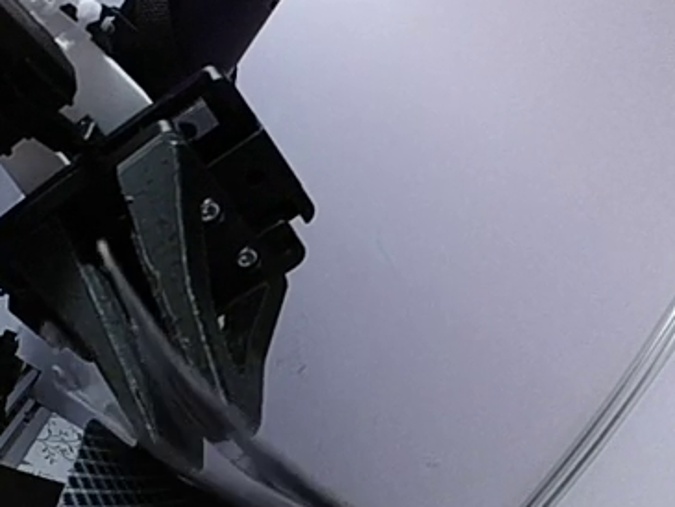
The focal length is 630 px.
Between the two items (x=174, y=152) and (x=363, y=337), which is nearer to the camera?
(x=174, y=152)

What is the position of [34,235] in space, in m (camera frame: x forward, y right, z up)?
(0.165, -0.086, 0.005)

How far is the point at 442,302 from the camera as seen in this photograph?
817 mm

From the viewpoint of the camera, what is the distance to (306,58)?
0.731 metres

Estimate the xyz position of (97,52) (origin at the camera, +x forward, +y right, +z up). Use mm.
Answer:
(176, -73, 62)

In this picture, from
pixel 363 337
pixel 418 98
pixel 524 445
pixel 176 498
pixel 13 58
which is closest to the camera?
pixel 176 498

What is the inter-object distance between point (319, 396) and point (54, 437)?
34.5 cm

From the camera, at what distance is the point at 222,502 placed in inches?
4.26

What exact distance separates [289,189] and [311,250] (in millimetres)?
575

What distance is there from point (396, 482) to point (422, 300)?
0.273m

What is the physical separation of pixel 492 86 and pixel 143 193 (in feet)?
2.247

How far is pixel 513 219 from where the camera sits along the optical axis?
2.640 feet

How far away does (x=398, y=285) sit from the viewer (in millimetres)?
805

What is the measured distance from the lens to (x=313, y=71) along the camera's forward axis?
73.6cm

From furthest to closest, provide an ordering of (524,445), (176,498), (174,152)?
(524,445)
(174,152)
(176,498)

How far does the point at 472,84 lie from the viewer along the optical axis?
0.761 metres

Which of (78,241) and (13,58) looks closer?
(13,58)

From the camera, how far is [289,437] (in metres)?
0.833

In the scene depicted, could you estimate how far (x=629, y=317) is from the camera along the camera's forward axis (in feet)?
2.823

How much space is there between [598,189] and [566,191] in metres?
0.050

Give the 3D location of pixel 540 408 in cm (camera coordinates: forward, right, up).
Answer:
(87.1, 30.0, -22.2)

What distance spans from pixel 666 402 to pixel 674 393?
0.017 metres

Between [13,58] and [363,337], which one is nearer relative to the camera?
[13,58]
